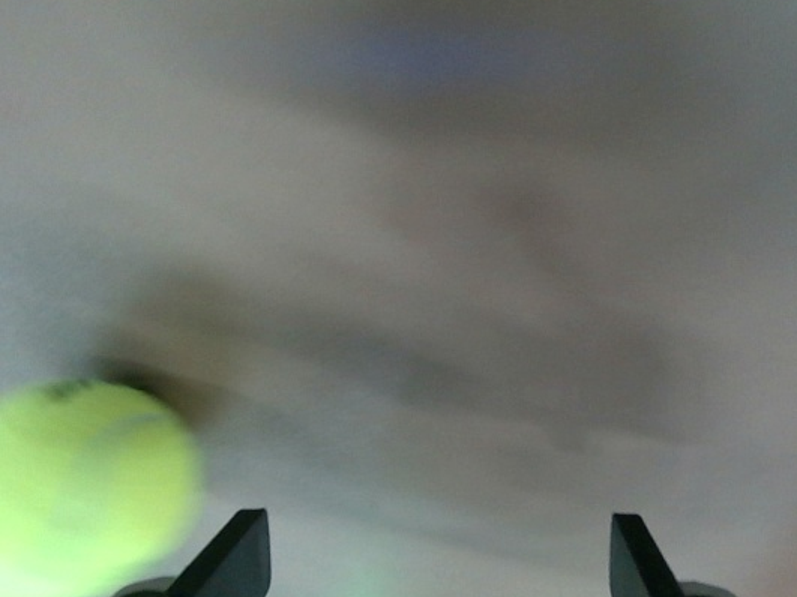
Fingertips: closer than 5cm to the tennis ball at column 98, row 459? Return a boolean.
false
